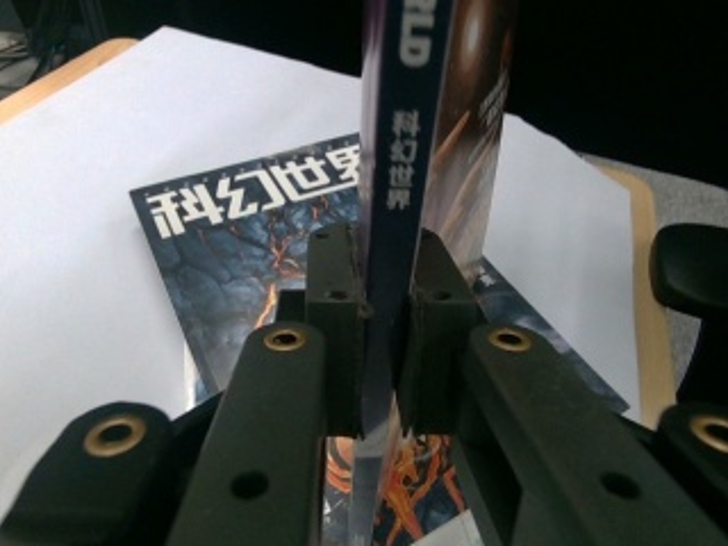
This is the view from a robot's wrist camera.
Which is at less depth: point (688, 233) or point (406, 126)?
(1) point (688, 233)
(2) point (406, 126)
2
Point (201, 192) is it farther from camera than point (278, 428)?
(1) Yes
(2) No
1
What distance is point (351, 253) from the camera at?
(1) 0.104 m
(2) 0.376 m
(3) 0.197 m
1
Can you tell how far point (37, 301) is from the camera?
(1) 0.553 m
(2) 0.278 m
2
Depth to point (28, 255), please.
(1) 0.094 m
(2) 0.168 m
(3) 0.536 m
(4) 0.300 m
4
